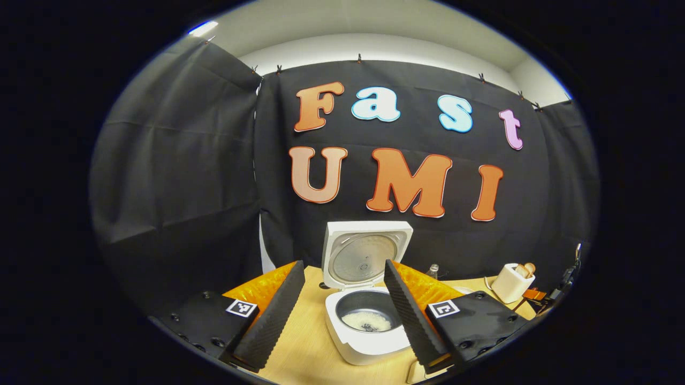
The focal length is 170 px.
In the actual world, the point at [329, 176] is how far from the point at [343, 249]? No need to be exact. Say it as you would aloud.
forty-eight centimetres
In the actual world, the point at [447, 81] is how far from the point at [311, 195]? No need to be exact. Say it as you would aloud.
one hundred three centimetres
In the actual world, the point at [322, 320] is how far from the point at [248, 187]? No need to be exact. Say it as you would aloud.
eighty-one centimetres
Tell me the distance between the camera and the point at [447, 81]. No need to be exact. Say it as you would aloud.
fifty-eight centimetres
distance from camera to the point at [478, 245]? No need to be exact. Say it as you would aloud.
sixty-three centimetres
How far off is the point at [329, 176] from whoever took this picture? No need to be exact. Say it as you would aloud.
seventy-nine centimetres
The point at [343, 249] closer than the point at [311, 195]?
yes
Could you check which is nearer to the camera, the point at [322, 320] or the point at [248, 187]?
the point at [322, 320]
